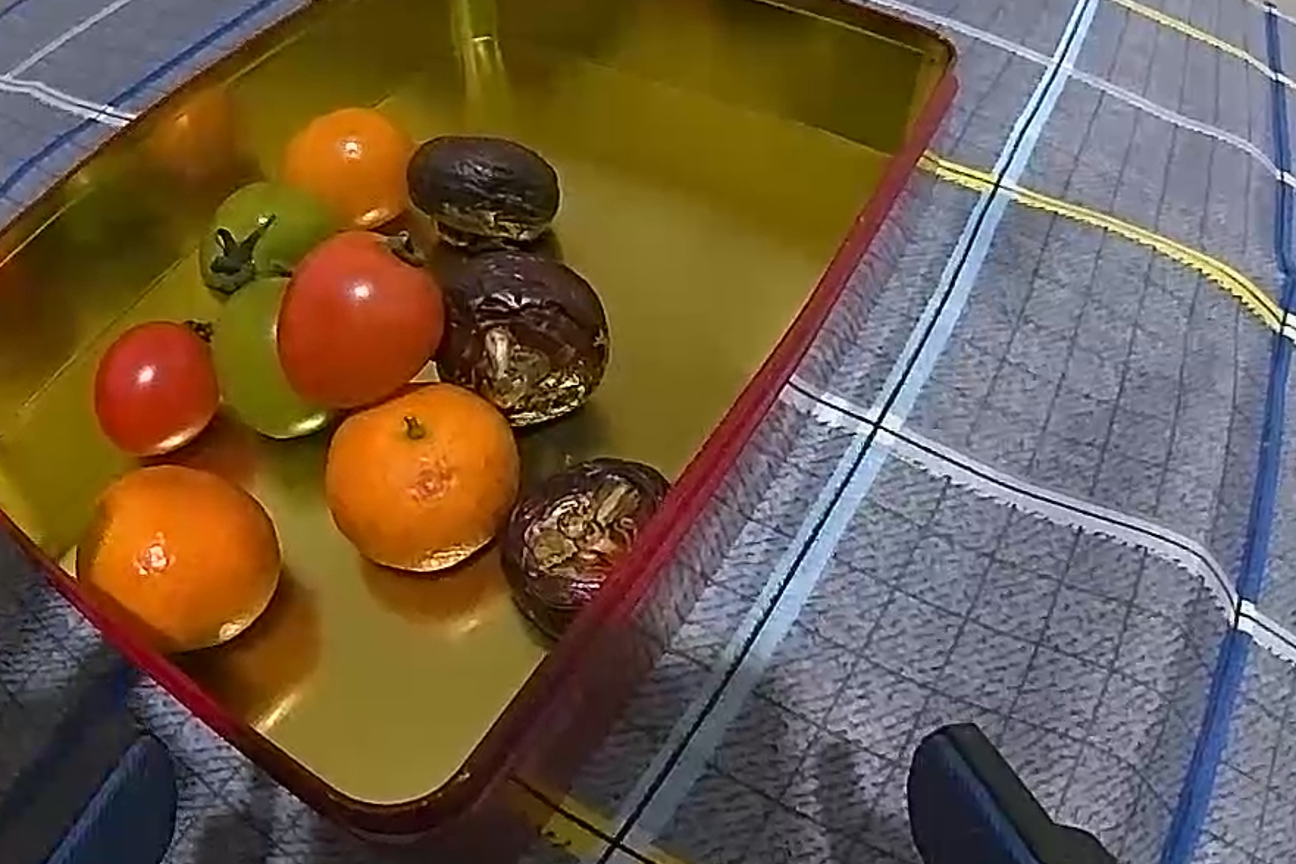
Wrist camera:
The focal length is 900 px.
- If a pointer moved straight across the picture from left to right, would it pass the dark brown fruit located at (576, 519) before the red tomato located at (365, 315)?
- no
- In a left-right mirrored copy of this photo, which side shows the red tomato located at (365, 315), right or left?
- right
